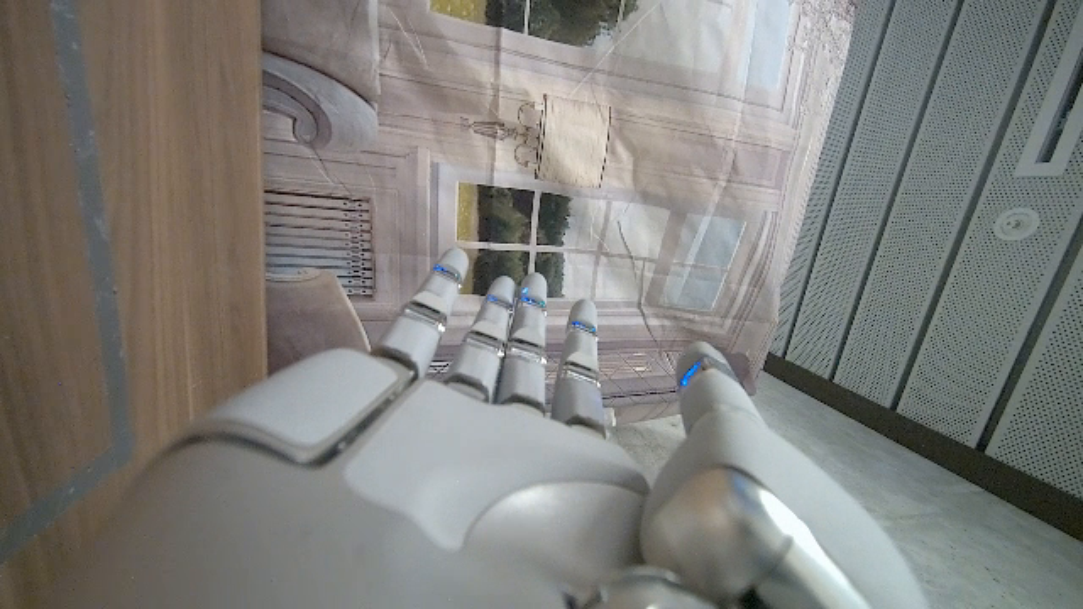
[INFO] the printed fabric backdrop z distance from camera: 61 cm
